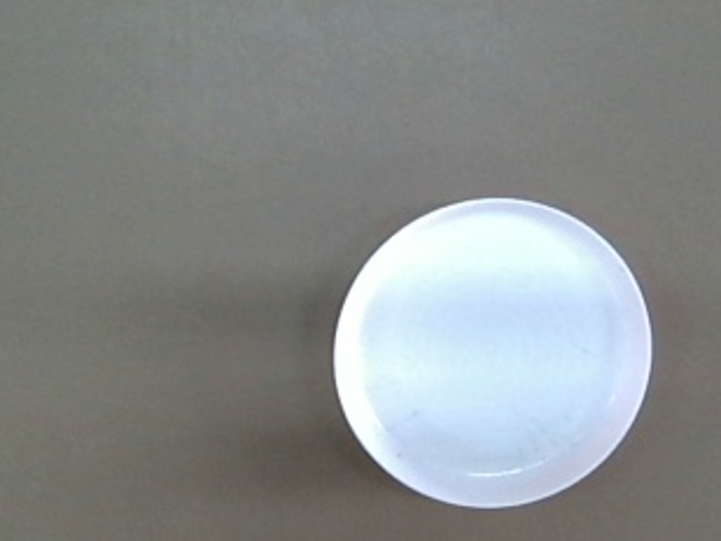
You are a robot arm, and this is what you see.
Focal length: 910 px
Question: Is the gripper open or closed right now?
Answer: can't tell, no gripper visible

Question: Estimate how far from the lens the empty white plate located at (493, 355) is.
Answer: 0.535 metres

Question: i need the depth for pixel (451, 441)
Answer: 0.541 metres

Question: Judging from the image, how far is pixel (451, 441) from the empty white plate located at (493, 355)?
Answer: 0.059 metres

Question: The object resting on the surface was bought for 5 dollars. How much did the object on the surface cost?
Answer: It cost 5 dollars.

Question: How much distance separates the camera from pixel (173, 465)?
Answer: 0.549 metres

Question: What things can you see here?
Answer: a shallow round white dish

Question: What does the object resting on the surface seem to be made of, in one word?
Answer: plastic

